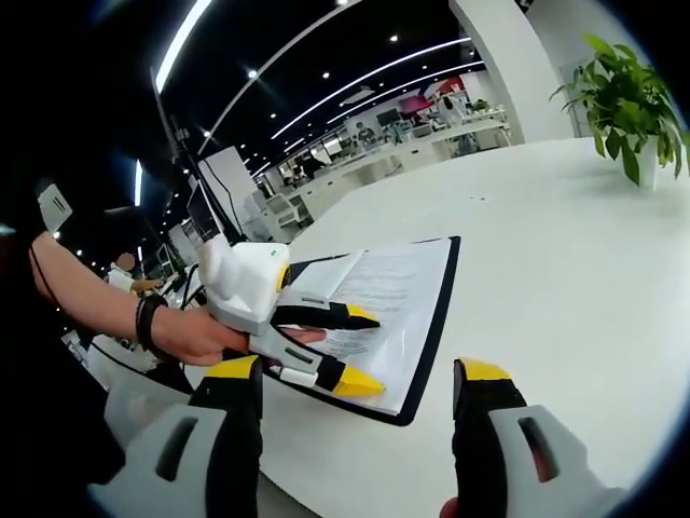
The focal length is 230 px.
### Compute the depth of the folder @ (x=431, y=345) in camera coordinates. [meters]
0.224 m

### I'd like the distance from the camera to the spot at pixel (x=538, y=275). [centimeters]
21.5 cm

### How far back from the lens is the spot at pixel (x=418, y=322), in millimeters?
253 mm

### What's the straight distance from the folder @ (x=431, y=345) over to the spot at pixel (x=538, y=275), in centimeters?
16.4 cm

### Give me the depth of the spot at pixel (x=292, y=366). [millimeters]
175 mm

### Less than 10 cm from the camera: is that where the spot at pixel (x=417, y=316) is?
no

